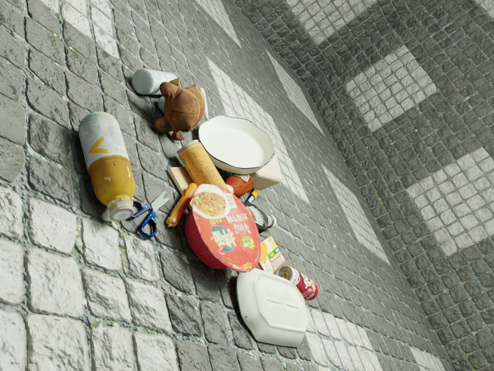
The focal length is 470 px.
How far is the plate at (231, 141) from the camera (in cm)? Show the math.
Edge pixels: (199, 140), (272, 141)
True span ≈ 19.1 cm
Span in pixels = √((272 − 199)² + (141 − 140)²) = 73 px
Distance from the camera = focal length × true span ÷ span in pixels = 470 × 19.1 ÷ 73 = 123.0 cm
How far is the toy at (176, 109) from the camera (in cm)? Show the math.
Edge pixels: (179, 78), (179, 140)
True span ≈ 14.9 cm
Span in pixels = 140 − 78 = 62 px
Distance from the camera = focal length × true span ÷ span in pixels = 470 × 14.9 ÷ 62 = 113.0 cm
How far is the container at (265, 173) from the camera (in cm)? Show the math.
Edge pixels: (252, 178), (280, 167)
True span ≈ 8.4 cm
Span in pixels = √((280 − 252)² + (178 − 167)²) = 30 px
Distance from the camera = focal length × true span ÷ span in pixels = 470 × 8.4 ÷ 30 = 131.6 cm
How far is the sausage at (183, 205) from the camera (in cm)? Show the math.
Edge pixels: (195, 183), (168, 227)
True span ≈ 10.2 cm
Span in pixels = √((195 − 168)² + (227 − 183)²) = 52 px
Distance from the camera = focal length × true span ÷ span in pixels = 470 × 10.2 ÷ 52 = 92.2 cm
